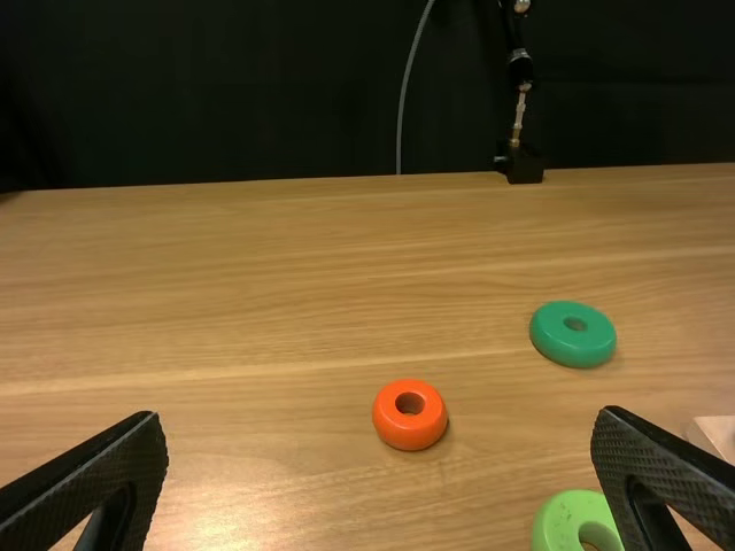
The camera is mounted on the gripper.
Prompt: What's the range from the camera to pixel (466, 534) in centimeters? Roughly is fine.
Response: about 22 centimetres

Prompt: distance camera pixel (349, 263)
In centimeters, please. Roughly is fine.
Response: about 42 centimetres

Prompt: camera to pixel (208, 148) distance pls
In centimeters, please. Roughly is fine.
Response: about 66 centimetres

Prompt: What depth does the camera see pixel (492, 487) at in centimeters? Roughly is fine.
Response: about 24 centimetres

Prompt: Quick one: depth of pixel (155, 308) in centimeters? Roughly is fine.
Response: about 36 centimetres

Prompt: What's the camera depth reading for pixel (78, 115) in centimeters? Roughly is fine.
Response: about 62 centimetres

